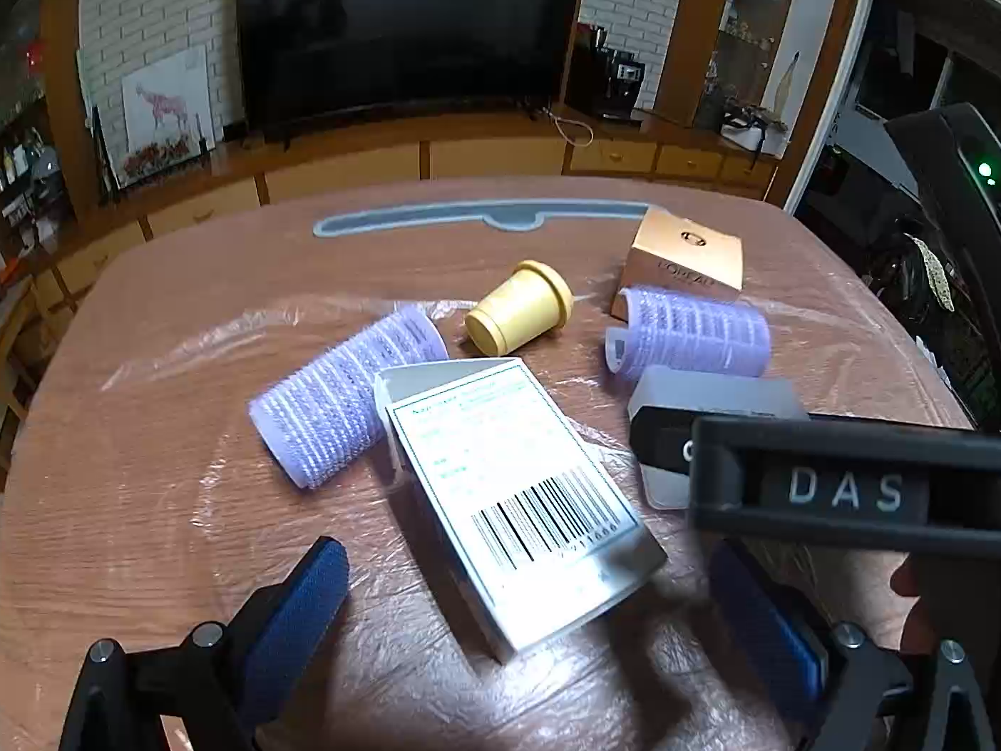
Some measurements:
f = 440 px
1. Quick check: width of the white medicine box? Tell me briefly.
4.4 cm or so.
